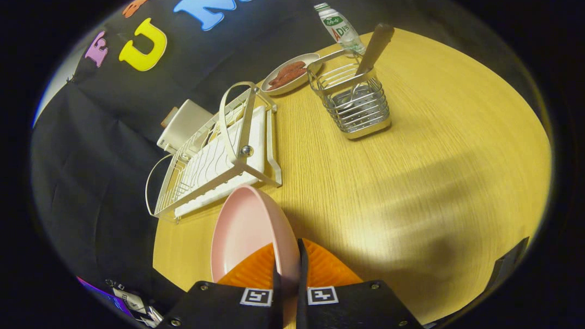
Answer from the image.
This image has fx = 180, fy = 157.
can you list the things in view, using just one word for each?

table, bowl, rack, basket, bottle, plate, letters, gripper

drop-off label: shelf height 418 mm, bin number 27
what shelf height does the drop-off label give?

418 mm

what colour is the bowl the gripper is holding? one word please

pink

Is the spot at column 182, row 124 set back farther from the camera than the wooden table at column 429, row 175? Format: JSON

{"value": true}

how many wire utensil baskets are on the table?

there's one wire basket.

Where along the depth axis is the surface at column 291, row 125, counting from the camera in cm? Format: JSON

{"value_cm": 37.0}

Say which is more distant from the camera: the surface at column 317, row 203 or the surface at column 315, row 127. Format: JSON

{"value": "surface at column 315, row 127"}

How far away from the viewer does the spot at column 374, row 49 sit in cm? Format: JSON

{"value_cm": 11.0}

